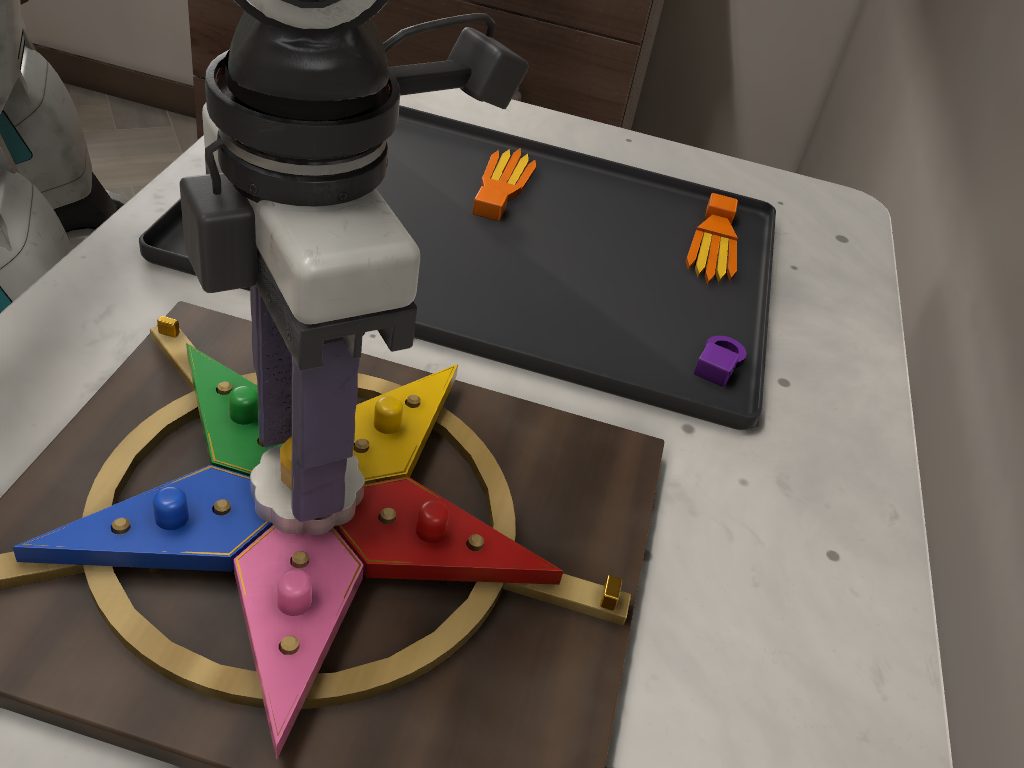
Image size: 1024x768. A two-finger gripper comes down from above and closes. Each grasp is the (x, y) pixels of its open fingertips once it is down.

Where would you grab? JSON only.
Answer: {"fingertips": [[463, 201], [516, 216]]}

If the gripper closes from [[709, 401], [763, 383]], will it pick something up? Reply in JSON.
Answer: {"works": false, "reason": "slips"}

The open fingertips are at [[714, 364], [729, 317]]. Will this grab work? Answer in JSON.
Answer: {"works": false, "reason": "finger_hits_object"}

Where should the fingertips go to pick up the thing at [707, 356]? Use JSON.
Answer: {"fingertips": [[684, 356], [745, 382]]}

